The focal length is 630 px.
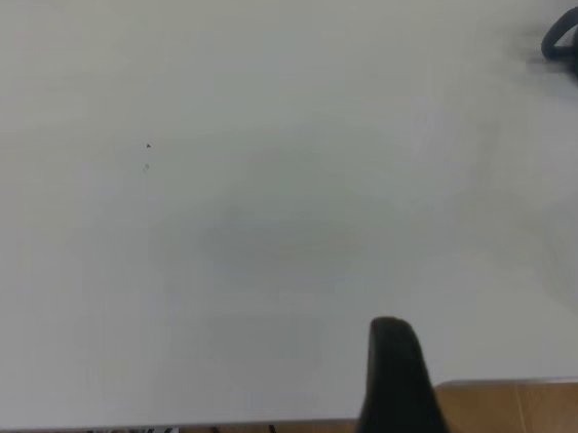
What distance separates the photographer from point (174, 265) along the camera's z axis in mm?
505

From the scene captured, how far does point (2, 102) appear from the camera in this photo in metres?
0.572

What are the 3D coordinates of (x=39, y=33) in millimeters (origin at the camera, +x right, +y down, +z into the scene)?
(-239, -176, 607)

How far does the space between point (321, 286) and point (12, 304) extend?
9.44 inches

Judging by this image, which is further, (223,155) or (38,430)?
(223,155)

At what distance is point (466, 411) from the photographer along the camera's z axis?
1323mm

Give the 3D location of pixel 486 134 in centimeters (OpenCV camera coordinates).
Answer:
(17.5, -7.3, 56.4)

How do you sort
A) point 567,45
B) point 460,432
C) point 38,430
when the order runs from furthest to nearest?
point 460,432 → point 567,45 → point 38,430

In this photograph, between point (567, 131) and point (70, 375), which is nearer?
point (70, 375)

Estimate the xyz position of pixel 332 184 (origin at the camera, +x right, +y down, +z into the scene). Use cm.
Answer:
(3.7, -2.8, 54.0)

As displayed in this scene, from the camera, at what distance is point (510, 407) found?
1.328 m

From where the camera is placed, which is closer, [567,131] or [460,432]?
[567,131]

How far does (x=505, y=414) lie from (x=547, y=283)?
36.54 inches

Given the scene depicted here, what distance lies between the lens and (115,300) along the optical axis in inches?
19.34

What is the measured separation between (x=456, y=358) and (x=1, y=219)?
0.379 m

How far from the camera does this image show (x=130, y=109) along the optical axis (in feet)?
1.872

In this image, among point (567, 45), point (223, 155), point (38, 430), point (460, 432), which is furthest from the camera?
point (460, 432)

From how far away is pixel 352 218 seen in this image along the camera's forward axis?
20.69 inches

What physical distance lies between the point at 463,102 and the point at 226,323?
29.6cm

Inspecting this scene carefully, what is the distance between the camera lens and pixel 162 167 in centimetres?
54.4

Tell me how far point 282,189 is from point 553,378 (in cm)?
25.6

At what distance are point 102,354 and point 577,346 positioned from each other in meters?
0.358

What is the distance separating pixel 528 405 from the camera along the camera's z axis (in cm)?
133.1
